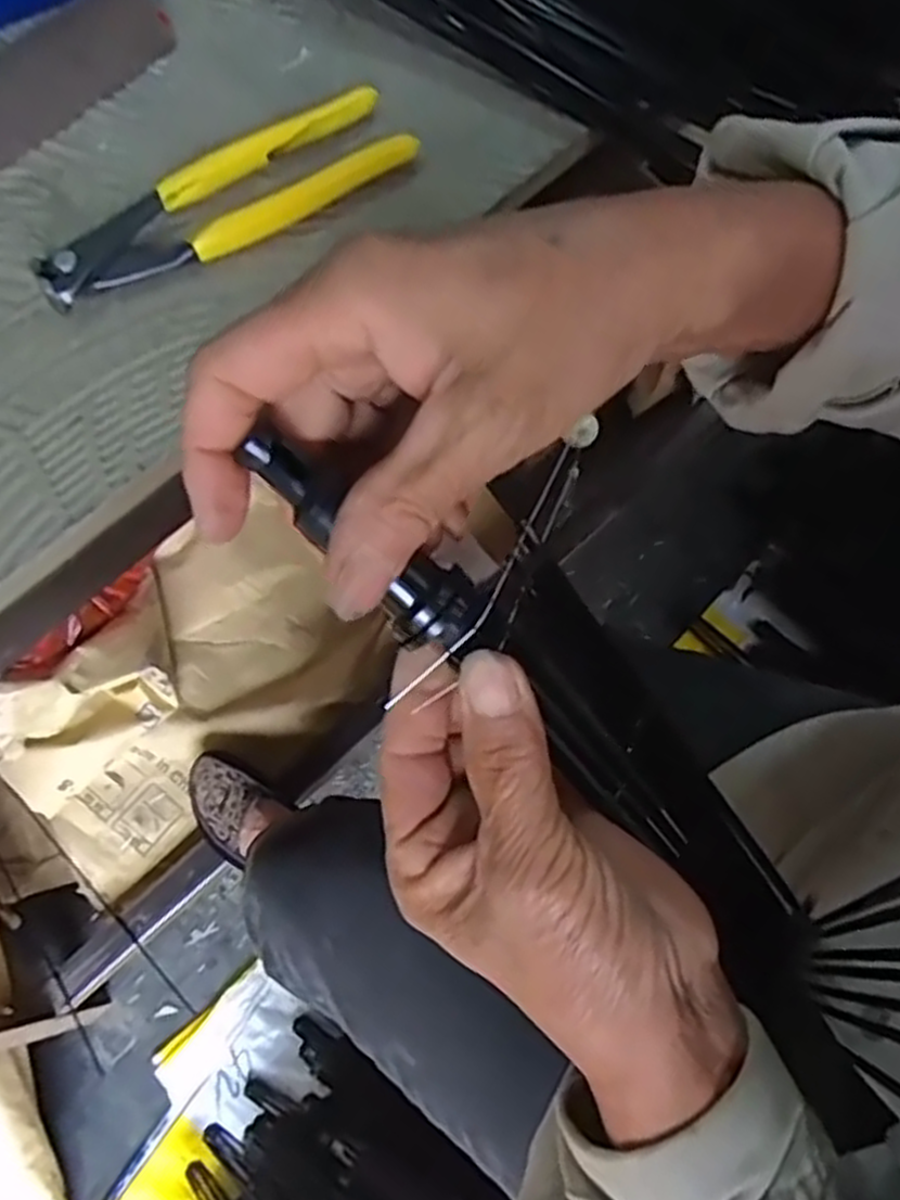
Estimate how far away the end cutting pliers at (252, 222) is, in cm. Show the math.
Opposite edges: (57, 309), (407, 134)
Physical span parallel to the image plane ≈ 16.6 cm
Span in pixels = √((407 − 57)² + (309 − 134)²) = 391 px
Focal length ≈ 840 px
Distance = focal length × physical span ÷ span in pixels = 840 × 16.6 ÷ 391 = 35.7 cm
